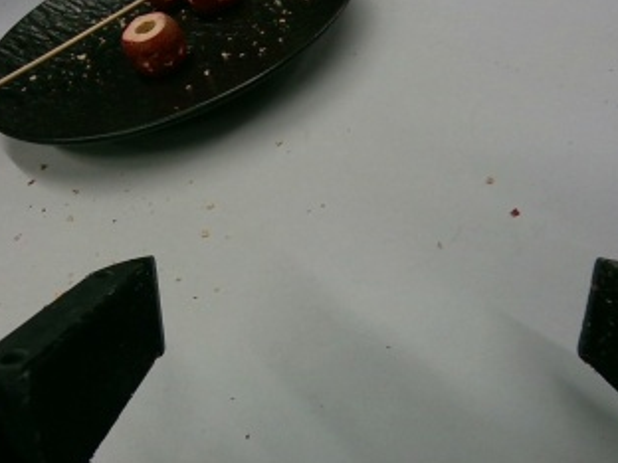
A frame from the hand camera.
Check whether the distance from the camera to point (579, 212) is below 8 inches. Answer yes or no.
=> Yes
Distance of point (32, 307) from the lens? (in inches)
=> 6.2 inches
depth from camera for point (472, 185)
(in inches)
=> 5.6 inches
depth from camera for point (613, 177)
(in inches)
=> 5.2 inches
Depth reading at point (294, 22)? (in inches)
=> 8.1 inches
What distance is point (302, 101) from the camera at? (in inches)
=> 7.6 inches
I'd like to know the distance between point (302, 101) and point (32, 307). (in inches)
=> 5.2 inches
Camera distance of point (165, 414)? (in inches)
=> 4.8 inches
